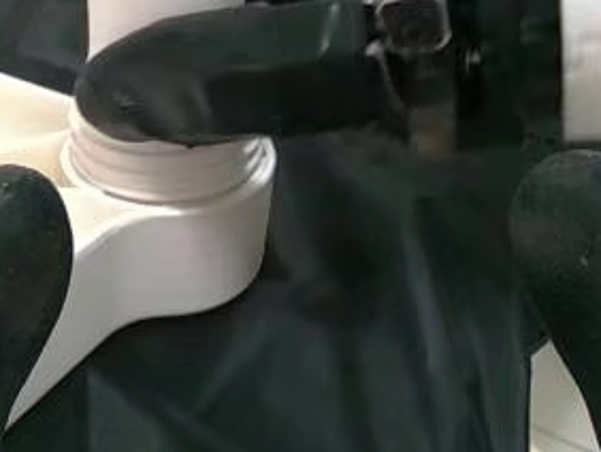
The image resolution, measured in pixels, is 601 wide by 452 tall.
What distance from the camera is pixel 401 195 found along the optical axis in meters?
0.261

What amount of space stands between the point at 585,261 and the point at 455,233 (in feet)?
0.532

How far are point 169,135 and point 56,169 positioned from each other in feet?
0.149

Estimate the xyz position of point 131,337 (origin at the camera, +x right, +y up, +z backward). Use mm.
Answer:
(-41, -27, -210)

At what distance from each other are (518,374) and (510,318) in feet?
0.055

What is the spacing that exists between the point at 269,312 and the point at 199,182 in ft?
0.151

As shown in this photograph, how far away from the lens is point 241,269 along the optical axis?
0.218 m

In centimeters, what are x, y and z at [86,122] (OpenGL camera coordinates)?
(-4.8, 2.3, -18.8)

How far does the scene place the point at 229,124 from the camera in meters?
0.164

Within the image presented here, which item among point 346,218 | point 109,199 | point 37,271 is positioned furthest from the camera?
point 346,218

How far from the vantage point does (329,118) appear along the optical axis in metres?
0.158

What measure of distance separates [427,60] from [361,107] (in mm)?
14

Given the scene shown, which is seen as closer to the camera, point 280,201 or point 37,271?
point 37,271

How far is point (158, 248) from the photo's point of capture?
0.198 metres

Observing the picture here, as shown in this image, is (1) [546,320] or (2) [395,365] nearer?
(1) [546,320]

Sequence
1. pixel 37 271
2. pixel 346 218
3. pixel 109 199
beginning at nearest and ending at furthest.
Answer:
pixel 37 271 → pixel 109 199 → pixel 346 218

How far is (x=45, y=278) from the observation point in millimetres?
91

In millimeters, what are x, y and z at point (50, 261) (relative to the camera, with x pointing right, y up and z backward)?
(-27, -4, -92)

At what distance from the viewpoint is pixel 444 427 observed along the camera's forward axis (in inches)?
7.84

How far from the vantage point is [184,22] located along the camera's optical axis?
0.162m

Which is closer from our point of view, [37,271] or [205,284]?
[37,271]

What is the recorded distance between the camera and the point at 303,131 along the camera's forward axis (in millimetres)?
161
